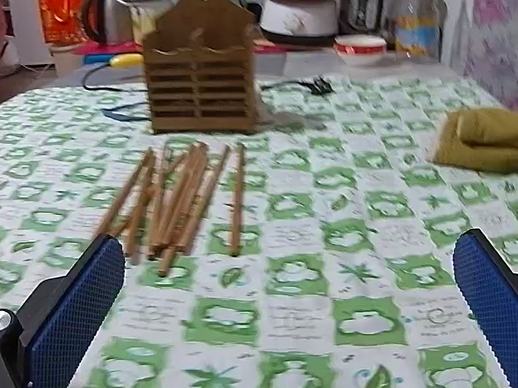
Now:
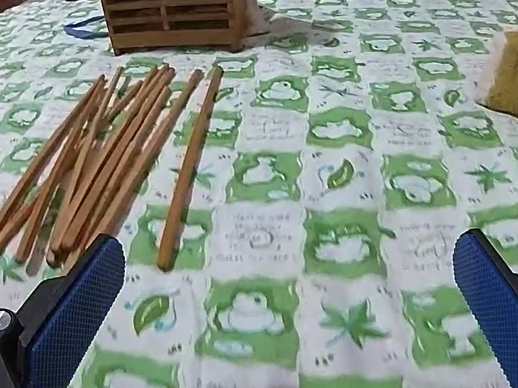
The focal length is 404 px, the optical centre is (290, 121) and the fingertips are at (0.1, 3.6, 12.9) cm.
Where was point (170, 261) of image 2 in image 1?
[237, 251]
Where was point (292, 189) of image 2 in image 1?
[309, 211]
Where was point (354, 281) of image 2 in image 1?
[355, 253]
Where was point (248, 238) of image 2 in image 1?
[287, 237]
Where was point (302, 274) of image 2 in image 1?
[324, 250]
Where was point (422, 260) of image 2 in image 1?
[395, 243]
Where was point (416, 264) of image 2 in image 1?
[391, 244]
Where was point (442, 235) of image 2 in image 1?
[406, 231]
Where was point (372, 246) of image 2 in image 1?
[363, 236]
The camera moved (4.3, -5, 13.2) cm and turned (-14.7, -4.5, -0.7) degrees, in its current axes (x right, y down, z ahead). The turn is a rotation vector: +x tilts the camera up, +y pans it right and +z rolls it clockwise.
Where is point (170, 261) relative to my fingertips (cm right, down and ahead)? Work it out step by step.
Same point in image 1: (237, 251)
Lens distortion: significant, but it mostly cancels in the depth
Without the rotation = (237, 251) rotated by (14.7, 4.5, 0.7) degrees = (270, 142)
Disparity in y = 142 - 261 = -119 px
Pixels from centre = 142 - 121 = 21 px
Depth = (focal length * move down - pixels from centre * move ahead) / disparity = (404 * (-5) - 21 * 13.2) / (-119) = (-2020 - 277.2) / (-119) = -2297.2 / (-119) = 19.3 cm
Right of the camera ~ -6.2 cm
Down from the camera ~ 7.3 cm
Offset = (right, down, depth) - fingertips = (-6.2, 7.3, 19.3) - (0.1, 3.6, 12.9) = (-6.3, 3.7, 6.4) cm
Between the fingers? no
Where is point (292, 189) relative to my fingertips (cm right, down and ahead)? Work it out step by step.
Same point in image 1: (309, 211)
Lens distortion: small
Without the rotation = (309, 211) rotated by (14.7, 4.5, 0.7) degrees = (340, 107)
Disparity in y = 107 - 189 = -82 px
Pixels from centre = 107 - 121 = -14 px
Depth = (focal length * move down - pixels from centre * move ahead) / disparity = (404 * (-5) - (-14) * 13.2) / (-82) = (-2020 - (-184.8)) / (-82) = -1835.2 / (-82) = 22.4 cm
Right of the camera = (x - centre x) * depth / focal length = (292 - 290) * 22.4 / 404 = 0.1 cm
Down from the camera = (y - centre y) * depth / focal length = (189 - 121) * 22.4 / 404 = 3.8 cm
Offset = (right, down, depth) - fingertips = (0.1, 3.8, 22.4) - (0.1, 3.6, 12.9) = (0.0, 0.2, 9.5) cm
Between the fingers? no
